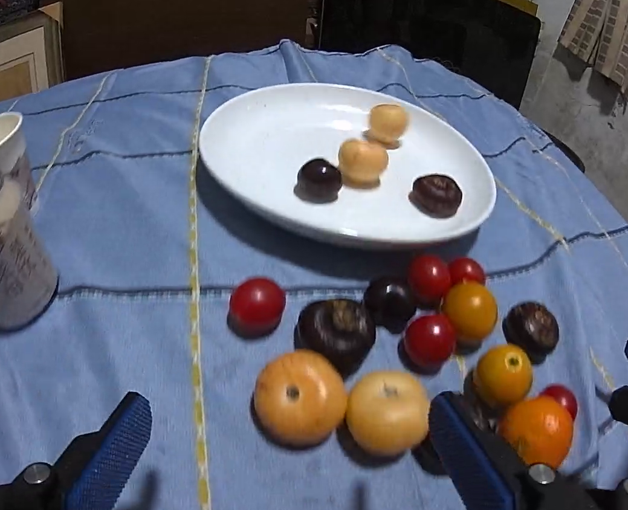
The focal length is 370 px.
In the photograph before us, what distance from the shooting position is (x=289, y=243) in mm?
256

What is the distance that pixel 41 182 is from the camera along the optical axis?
0.910 feet

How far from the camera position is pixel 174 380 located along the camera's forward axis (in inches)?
7.02

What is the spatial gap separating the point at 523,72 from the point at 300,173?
5.501 ft

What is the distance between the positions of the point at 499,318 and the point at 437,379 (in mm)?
78

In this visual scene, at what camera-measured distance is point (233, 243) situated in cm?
24.9

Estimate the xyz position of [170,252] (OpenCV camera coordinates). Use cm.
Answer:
(-9.6, -0.3, 23.7)

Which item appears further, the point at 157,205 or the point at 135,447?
the point at 157,205

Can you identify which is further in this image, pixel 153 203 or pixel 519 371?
pixel 153 203

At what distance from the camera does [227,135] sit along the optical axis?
0.315 m

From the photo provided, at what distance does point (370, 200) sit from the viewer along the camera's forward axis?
0.967 ft

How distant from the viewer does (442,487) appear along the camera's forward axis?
15.6 cm

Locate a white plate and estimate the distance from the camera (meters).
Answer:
(270, 140), 0.342 meters

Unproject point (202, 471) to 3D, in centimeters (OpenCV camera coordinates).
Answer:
(-5.2, 10.1, 14.8)

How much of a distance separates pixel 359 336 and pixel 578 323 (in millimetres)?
182

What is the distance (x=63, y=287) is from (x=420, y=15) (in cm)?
147.8

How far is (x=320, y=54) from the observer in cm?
56.4

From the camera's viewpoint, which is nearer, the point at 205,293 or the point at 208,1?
the point at 205,293
